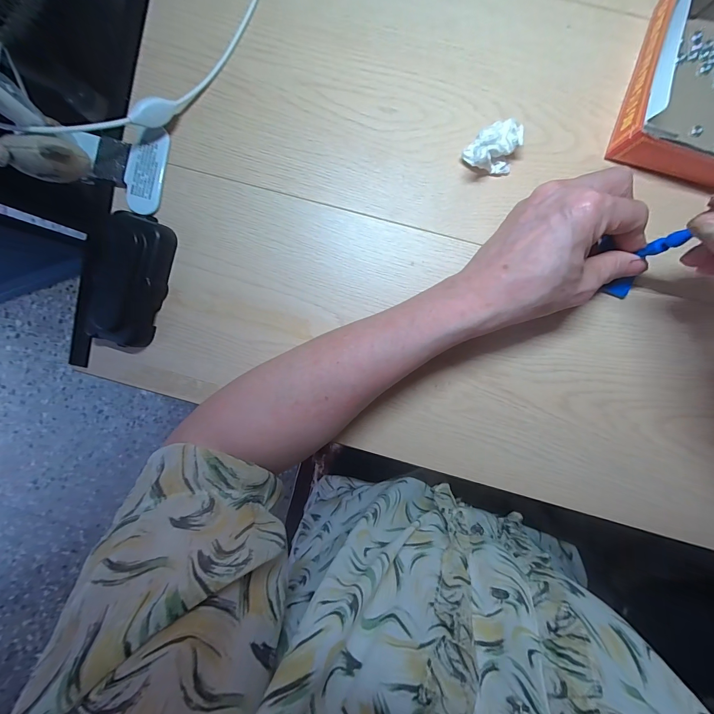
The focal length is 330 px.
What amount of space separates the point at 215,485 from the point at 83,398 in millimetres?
1165

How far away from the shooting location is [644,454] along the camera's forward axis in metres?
0.276

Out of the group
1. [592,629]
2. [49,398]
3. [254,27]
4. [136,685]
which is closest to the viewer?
[136,685]

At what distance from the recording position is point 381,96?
0.879 ft

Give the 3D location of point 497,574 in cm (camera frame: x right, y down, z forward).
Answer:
(10.4, 16.0, 24.2)

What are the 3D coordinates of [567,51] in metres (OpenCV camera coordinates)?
(0.164, -0.239, 0.256)

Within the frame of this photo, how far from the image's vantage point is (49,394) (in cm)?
105.5

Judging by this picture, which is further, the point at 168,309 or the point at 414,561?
the point at 168,309

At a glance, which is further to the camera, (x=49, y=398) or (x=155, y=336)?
(x=49, y=398)

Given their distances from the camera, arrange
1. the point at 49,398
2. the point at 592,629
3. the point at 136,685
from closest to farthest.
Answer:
the point at 136,685, the point at 592,629, the point at 49,398

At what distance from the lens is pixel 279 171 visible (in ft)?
0.909

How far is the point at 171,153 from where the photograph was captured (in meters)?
0.282

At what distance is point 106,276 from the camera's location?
26.7 centimetres

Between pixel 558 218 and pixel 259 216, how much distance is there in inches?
8.95

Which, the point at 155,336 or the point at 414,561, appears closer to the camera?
the point at 414,561

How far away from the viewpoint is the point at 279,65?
0.893 feet

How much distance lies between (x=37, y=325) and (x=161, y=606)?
1.404 m

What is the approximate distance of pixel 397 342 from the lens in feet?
0.717

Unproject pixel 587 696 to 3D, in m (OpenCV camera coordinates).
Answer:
(0.128, 0.190, 0.183)

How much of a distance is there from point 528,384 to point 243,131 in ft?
1.066

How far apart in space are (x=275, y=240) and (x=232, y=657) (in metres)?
0.277

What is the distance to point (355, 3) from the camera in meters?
0.267

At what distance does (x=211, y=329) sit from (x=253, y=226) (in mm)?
98
